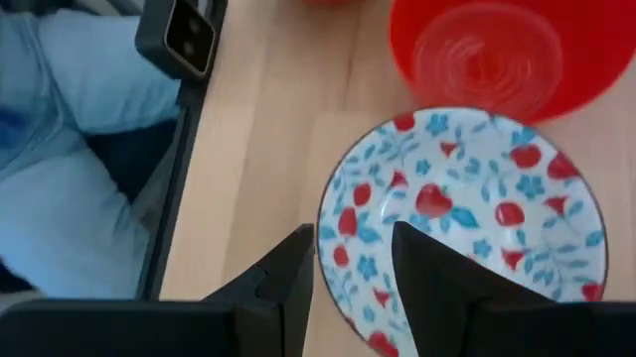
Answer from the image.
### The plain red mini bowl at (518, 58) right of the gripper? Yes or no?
yes

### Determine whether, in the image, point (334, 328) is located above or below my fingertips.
below

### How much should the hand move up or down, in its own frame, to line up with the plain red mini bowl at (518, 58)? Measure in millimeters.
up 57 millimeters

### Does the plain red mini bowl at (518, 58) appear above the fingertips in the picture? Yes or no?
yes

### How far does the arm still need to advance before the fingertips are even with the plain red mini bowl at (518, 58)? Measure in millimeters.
roughly 118 millimeters

